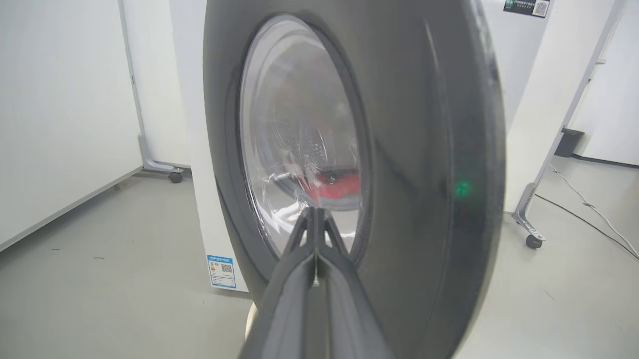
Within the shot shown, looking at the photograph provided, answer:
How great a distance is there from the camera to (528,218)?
126.8 centimetres

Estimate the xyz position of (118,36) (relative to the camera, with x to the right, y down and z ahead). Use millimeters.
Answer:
(-832, -642, 946)

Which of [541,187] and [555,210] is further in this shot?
[541,187]

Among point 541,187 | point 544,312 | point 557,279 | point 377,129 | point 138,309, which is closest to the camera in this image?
point 377,129

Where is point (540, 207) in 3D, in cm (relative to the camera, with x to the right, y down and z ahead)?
(129.5, 9.0, 140.1)

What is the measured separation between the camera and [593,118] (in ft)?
7.99

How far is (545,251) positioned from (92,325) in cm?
157.0

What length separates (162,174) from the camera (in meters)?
1.31

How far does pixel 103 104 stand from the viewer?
941 millimetres

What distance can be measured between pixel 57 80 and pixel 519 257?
1.79 meters

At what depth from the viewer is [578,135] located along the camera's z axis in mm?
2418

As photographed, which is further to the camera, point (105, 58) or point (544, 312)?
point (105, 58)

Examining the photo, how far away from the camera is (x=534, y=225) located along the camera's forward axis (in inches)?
47.50

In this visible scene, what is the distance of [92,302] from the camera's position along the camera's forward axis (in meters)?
0.60

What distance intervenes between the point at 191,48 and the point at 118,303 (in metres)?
0.65

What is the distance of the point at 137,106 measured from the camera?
44.37 inches

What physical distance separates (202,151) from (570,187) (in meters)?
2.45

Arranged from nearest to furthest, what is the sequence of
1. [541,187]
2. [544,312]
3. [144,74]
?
[544,312] < [144,74] < [541,187]

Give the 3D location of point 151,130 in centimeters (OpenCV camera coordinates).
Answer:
(-84.9, -31.1, 119.6)

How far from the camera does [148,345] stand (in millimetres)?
524

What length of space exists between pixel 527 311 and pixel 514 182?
0.58 meters

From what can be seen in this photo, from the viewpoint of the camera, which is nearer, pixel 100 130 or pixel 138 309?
pixel 138 309

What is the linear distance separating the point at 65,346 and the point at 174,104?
99.1 cm
